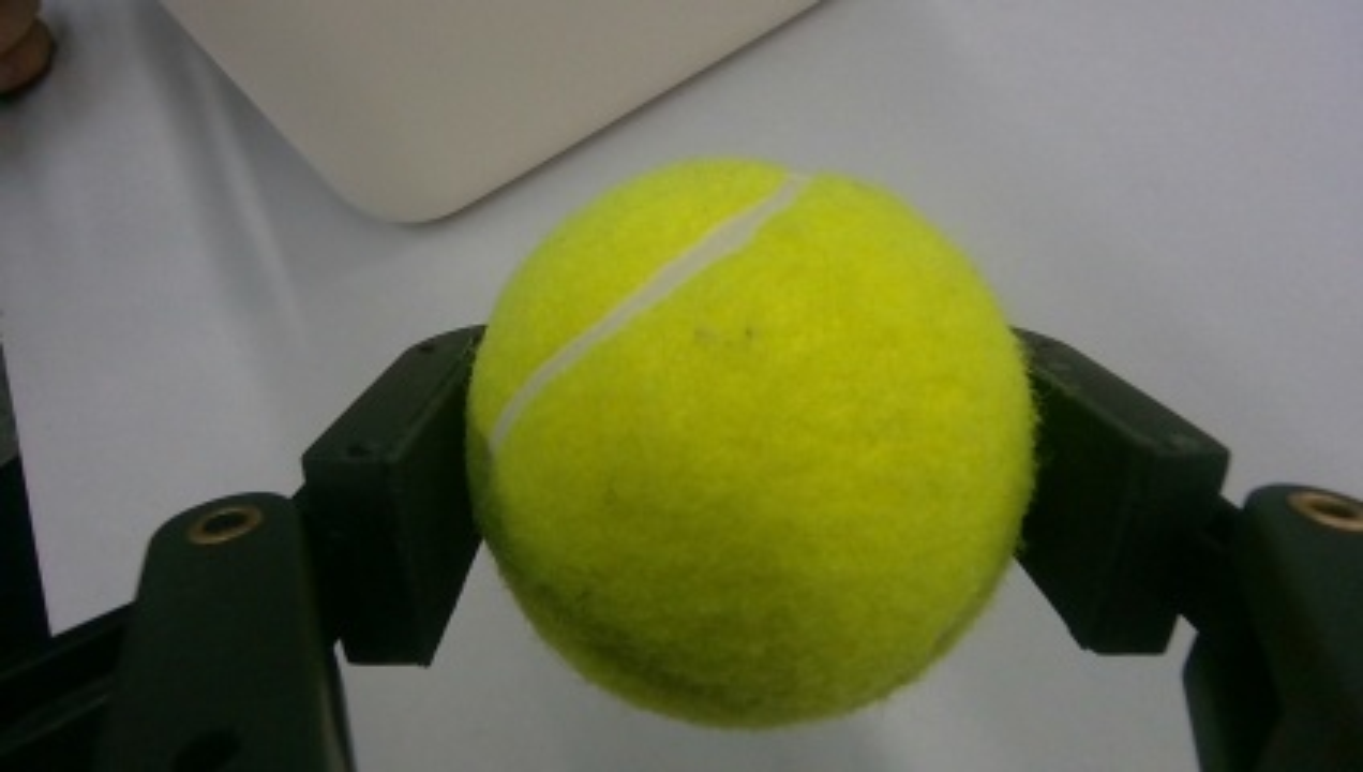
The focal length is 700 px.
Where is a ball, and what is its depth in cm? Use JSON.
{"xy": [750, 394], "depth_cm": 6.6}
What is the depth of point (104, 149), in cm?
29.2
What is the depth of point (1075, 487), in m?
0.08
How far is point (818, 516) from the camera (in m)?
0.07
